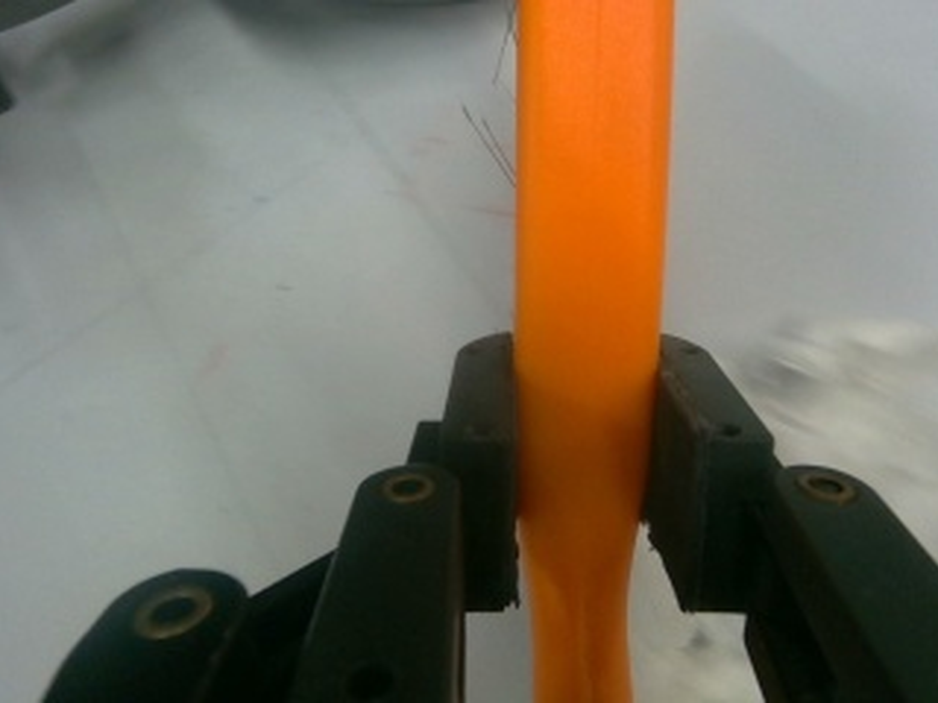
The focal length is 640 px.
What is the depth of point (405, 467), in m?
0.075
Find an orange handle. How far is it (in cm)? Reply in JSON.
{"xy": [596, 42], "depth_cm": 8.1}
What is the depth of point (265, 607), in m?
0.064
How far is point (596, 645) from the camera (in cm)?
9.8
